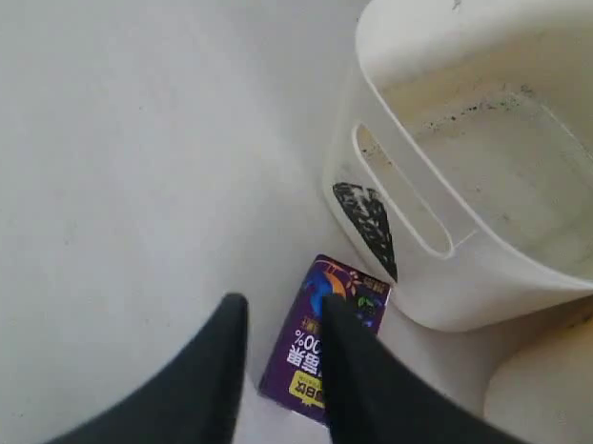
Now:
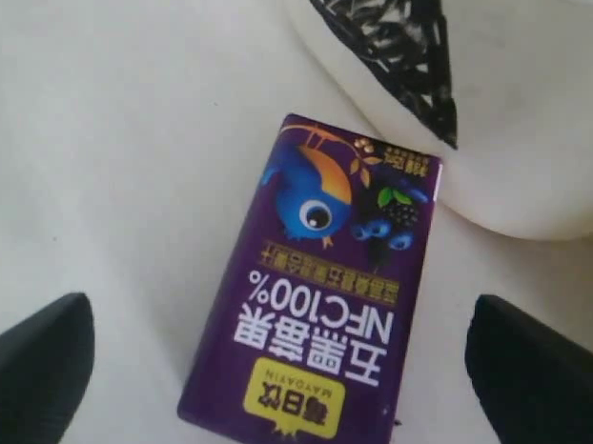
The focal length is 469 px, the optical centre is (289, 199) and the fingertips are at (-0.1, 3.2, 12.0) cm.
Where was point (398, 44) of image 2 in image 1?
[373, 232]
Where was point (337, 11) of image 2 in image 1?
[347, 207]
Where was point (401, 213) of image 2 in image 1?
[368, 310]
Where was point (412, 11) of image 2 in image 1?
[379, 225]
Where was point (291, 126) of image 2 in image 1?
[320, 260]
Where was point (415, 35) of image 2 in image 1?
[380, 234]
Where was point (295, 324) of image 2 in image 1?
[314, 357]
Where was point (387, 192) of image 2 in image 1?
[363, 299]
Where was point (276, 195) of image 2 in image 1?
[310, 294]
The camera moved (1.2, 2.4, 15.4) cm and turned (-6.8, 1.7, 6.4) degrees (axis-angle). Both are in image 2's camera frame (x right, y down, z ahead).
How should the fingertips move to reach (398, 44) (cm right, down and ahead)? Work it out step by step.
In image 1: (373, 232)
Lens distortion: small
With the camera's turn undone = (373, 232) rotated by (6.8, -1.7, -6.4) degrees = (359, 168)
Disparity in y = 168 - 44 = 124 px
Pixels from centre = 168 - 199 = -31 px
Depth = (focal length × move down - pixels from centre × move ahead) / disparity = (469 × 2.4 - (-31) × 15.4) / 124 = (1125.6 - (-477.4)) / 124 = 1603 / 124 = 12.9 cm
Right of the camera = (x - centre x) × depth / focal length = (398 - 289) × 12.9 / 469 = 3.0 cm
Down from the camera = (y - centre y) × depth / focal length = (44 - 199) × 12.9 / 469 = -4.3 cm
From the fingertips = (right, down, depth) - fingertips = (3.0, -4.3, 12.9) - (-0.1, 3.2, 12.0) = (3.1, -7.5, 0.9) cm
Would the fingertips close on that exact spot? no
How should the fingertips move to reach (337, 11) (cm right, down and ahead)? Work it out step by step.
In image 1: (347, 207)
Lens distortion: small
With the camera's turn undone = (347, 207) rotated by (6.8, -1.7, -6.4) degrees = (331, 146)
Disparity in y = 146 - 11 = 135 px
Pixels from centre = 146 - 199 = -53 px
Depth = (focal length × move down - pixels from centre × move ahead) / disparity = (469 × 2.4 - (-53) × 15.4) / 135 = (1125.6 - (-816.2)) / 135 = 1941.8 / 135 = 14.4 cm
Right of the camera = (x - centre x) × depth / focal length = (337 - 289) × 14.4 / 469 = 1.5 cm
Down from the camera = (y - centre y) × depth / focal length = (11 - 199) × 14.4 / 469 = -5.8 cm
From the fingertips = (right, down, depth) - fingertips = (1.5, -5.8, 14.4) - (-0.1, 3.2, 12.0) = (1.6, -9.0, 2.4) cm
Would the fingertips close on that exact spot? no
